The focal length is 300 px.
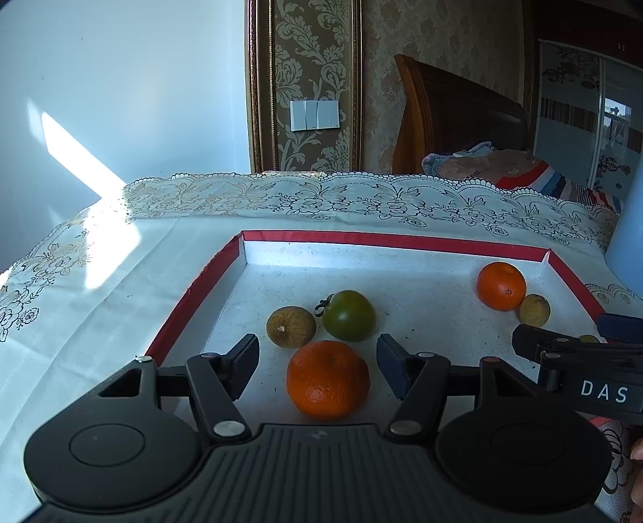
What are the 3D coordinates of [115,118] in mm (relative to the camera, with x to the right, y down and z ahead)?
(-500, -369, 555)

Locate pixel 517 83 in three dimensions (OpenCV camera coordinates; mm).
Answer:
(1681, -1541, 1750)

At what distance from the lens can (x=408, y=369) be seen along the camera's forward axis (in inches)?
4.03

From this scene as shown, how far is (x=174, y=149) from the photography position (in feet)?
2.254

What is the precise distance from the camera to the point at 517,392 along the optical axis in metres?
0.072

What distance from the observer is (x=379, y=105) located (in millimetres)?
1010

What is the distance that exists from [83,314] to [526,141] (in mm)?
2813

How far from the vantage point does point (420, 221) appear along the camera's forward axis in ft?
1.213

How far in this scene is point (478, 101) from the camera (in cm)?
129.5

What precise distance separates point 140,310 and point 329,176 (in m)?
0.401

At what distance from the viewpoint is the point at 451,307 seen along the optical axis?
22.6 centimetres

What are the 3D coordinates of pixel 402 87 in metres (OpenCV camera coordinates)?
(0.347, -0.733, 1.037)

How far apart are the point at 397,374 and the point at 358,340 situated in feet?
0.285

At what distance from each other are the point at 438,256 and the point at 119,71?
794 mm

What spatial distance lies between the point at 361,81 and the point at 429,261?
2.800 ft

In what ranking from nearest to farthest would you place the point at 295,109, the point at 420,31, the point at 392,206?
the point at 392,206 < the point at 295,109 < the point at 420,31

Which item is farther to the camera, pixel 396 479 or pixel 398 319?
pixel 398 319

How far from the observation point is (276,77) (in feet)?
2.262

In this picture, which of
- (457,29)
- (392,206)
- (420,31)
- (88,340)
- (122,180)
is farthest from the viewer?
(457,29)

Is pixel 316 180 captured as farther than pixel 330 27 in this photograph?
No

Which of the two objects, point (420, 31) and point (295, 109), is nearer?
point (295, 109)

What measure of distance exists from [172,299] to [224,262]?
0.058m

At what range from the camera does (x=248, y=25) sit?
1.841 feet
